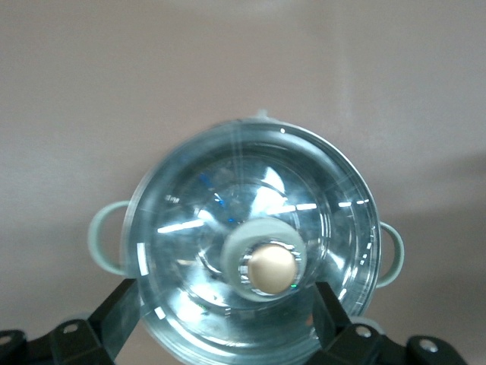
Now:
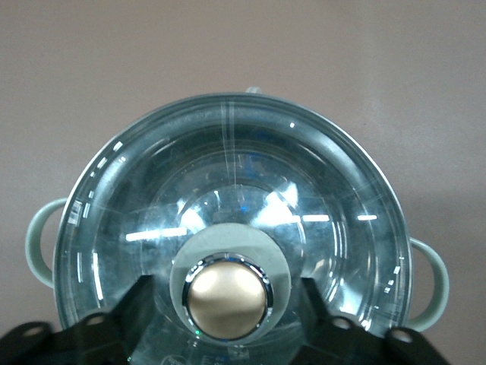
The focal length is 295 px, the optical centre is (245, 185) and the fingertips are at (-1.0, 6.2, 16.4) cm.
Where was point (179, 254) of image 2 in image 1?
[230, 241]
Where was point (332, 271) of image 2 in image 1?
[321, 245]
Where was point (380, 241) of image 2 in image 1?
[358, 222]
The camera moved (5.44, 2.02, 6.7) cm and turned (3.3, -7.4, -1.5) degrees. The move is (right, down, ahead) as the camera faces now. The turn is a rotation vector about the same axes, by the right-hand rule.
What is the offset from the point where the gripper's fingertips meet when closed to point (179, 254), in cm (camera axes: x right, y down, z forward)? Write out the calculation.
Match in image 1: (230, 241)
Lens distortion: small
With the camera's turn undone = (230, 241) rotated by (-3.3, 7.4, 1.5) degrees = (267, 259)
Disparity in x = 267 - 179 = 88 px
Pixels from centre = 267 - 245 = 22 px
Depth = (focal length * move right - pixels from centre * move ahead) / disparity = (295 * 5.44 - 22 * 6.7) / 88 = (1604.8 - 147.4) / 88 = 1457.4 / 88 = 16.6 cm
Right of the camera = (x - centre x) * depth / focal length = (179 - 245) * 16.6 / 295 = -3.7 cm
Down from the camera = (y - centre y) * depth / focal length = (254 - 185) * 16.6 / 295 = 3.9 cm
Offset = (right, down, depth) - fingertips = (-3.7, 3.9, 16.6) - (-1.0, 6.2, 16.4) = (-2.7, -2.3, 0.2) cm
Between the fingers? no
